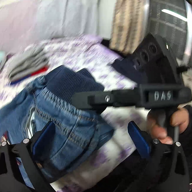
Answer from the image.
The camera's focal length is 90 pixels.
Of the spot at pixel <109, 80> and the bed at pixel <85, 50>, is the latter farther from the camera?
yes
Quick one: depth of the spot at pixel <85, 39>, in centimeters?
76.7 centimeters
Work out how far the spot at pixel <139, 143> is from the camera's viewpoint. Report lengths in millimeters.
79 millimeters
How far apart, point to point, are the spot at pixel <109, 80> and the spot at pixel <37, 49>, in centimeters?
37.7 centimeters
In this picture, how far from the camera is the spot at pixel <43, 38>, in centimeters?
59.2 centimeters
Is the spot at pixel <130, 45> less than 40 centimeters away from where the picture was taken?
no
